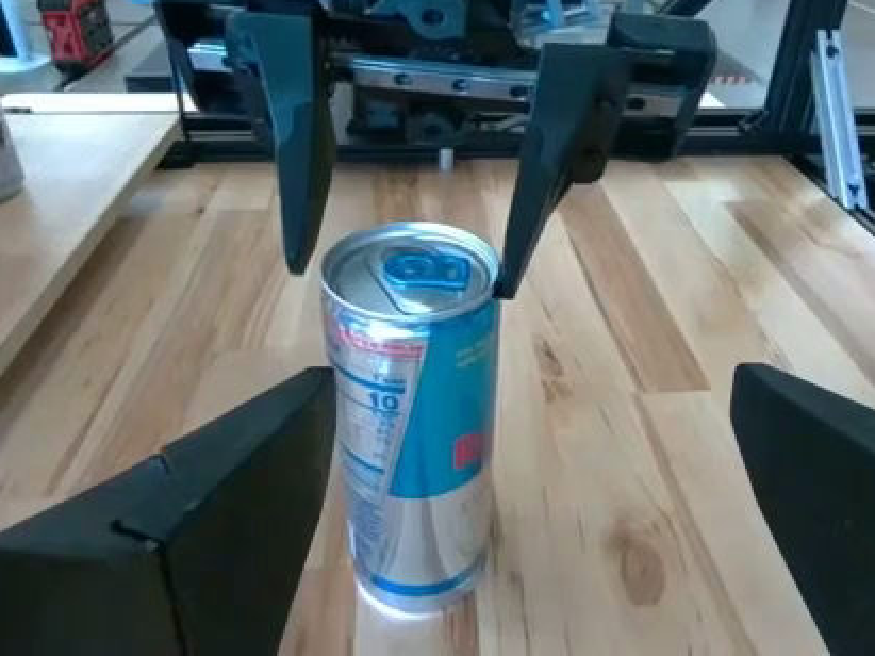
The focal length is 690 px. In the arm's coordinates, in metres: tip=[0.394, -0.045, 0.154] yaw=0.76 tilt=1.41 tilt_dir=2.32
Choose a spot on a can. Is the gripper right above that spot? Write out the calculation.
Can: pixel (409, 412)
Going straight down, the gripper lands: below the picture
Error right in the picture ≈ -0.028 m
Error up in the picture ≈ 0.064 m
Picture right, in the arm's axes = (cos(yaw), sin(yaw)) = (cos(0.76), sin(0.76)) = (0.725, 0.689)
Picture up, in the arm's axes = (-sin(yaw), cos(yaw)) = (-0.689, 0.725)
Move = error right * picture right + error up * picture up = -0.028 * (0.725, 0.689) + 0.064 * (-0.689, 0.725) = (-0.064, 0.027) m
Target = tip + move = (0.394, -0.045) + (-0.064, 0.027) = (0.330, -0.018) m
Distance to move = sqrt((-0.064)^2 + 0.027^2) = 0.069 m
Lined up (within 0.02 m)? 0.069 >= 0.02, so no
